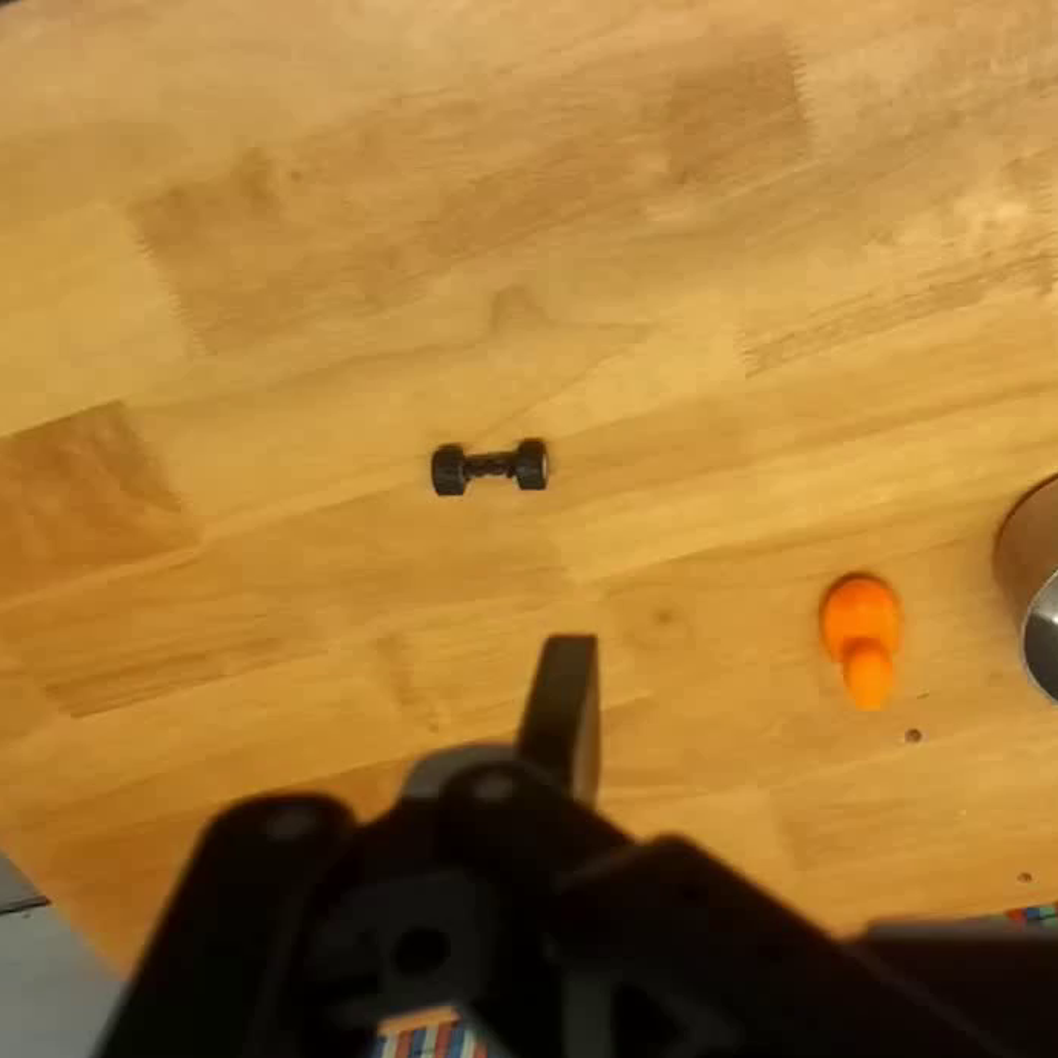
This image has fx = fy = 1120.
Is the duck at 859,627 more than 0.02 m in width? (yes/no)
Yes
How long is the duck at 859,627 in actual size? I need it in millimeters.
Around 64 mm
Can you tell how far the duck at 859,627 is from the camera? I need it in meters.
Around 0.521 m
